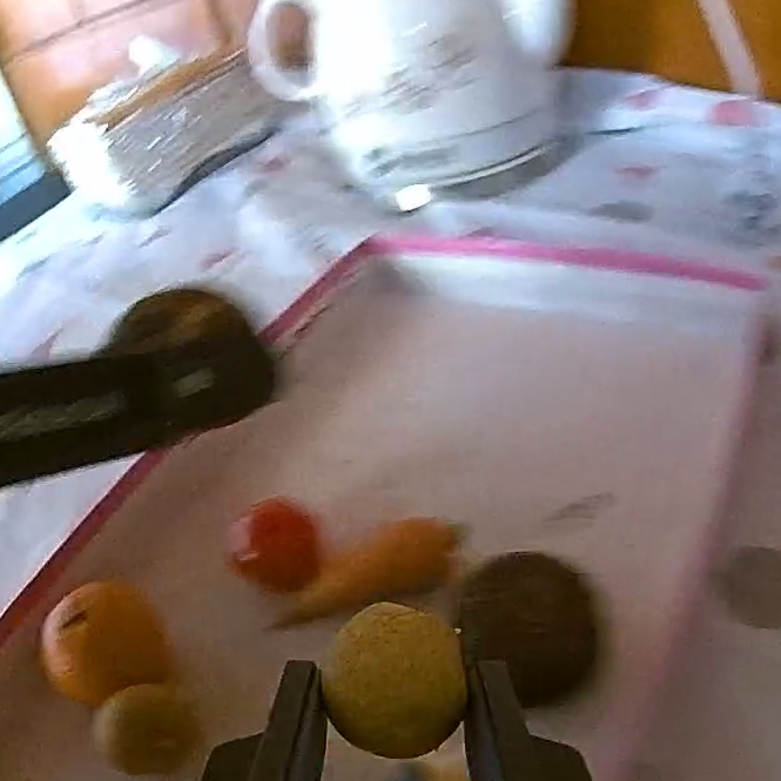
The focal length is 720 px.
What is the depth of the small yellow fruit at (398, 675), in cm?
11.4
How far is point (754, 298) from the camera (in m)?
0.231
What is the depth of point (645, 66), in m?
0.411
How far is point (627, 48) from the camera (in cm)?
41.0
